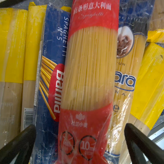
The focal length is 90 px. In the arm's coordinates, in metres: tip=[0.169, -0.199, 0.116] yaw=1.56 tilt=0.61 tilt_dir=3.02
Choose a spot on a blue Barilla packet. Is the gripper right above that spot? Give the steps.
Blue Barilla packet: at (52, 46)
Going straight down, the gripper lands at: (78, 126)
Error right in the image ≈ -0.040 m
Error up in the image ≈ 0.104 m
Image right, in the arm's axes = (cos(yaw), sin(yaw)) = (cos(1.56), sin(1.56)) = (0.011, 1.000)
Image up, in the arm's axes = (-sin(yaw), cos(yaw)) = (-1.000, 0.011)
Move = error right × image right + error up × image up = -0.040 × (0.011, 1.000) + 0.104 × (-1.000, 0.011) = (-0.104, -0.039) m
Goal = tip + move = (0.169, -0.199) + (-0.104, -0.039) = (0.065, -0.238) m
Distance to move = √((-0.104)² + (-0.039)²) = 0.111 m
Lined up (within 0.02 m)? 0.111 ≥ 0.02, so no
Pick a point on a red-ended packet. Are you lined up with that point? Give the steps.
Red-ended packet: at (90, 64)
Going straight down, the gripper lands at: (78, 126)
Error right in the image ≈ 0.015 m
Error up in the image ≈ 0.072 m
Image right, in the arm's axes = (cos(yaw), sin(yaw)) = (cos(1.56), sin(1.56)) = (0.011, 1.000)
Image up, in the arm's axes = (-sin(yaw), cos(yaw)) = (-1.000, 0.011)
Move = error right × image right + error up × image up = 0.015 × (0.011, 1.000) + 0.072 × (-1.000, 0.011) = (-0.072, 0.016) m
Goal = tip + move = (0.169, -0.199) + (-0.072, 0.016) = (0.097, -0.183) m
Distance to move = √((-0.072)² + 0.016²) = 0.074 m
Lined up (within 0.02 m)? 0.074 ≥ 0.02, so no
